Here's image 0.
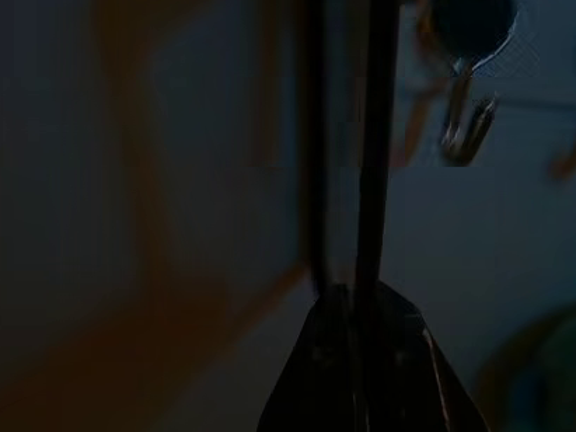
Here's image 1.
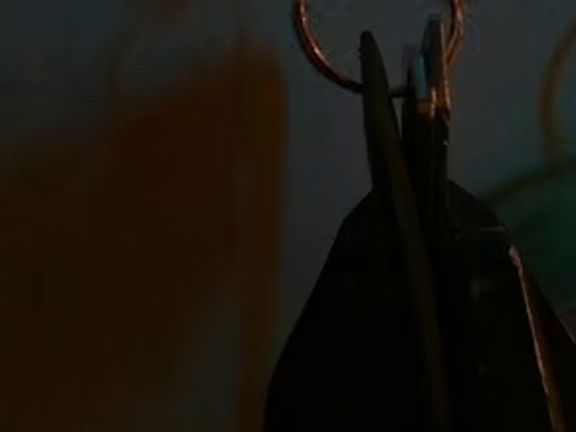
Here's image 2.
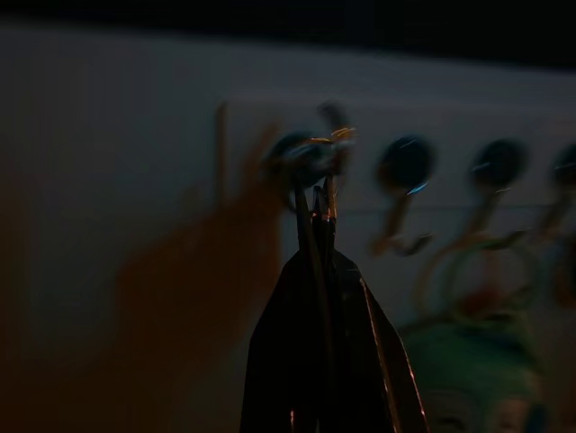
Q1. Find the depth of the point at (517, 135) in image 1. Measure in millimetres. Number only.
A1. 158

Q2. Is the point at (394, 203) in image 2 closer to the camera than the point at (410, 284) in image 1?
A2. No.

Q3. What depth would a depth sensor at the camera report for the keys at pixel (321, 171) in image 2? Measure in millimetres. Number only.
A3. 124

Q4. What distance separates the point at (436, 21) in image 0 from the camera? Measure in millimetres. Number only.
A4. 124

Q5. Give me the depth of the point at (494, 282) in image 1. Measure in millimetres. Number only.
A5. 78

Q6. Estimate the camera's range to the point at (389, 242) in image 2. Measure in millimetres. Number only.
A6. 144

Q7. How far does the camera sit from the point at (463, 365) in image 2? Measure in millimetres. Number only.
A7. 147

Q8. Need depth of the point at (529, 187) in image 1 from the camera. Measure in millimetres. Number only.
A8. 164

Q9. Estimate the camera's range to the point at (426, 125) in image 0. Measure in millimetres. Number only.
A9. 136

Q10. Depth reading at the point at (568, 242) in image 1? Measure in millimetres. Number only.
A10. 145

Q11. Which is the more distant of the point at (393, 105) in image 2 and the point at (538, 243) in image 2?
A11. point at (538, 243) in image 2

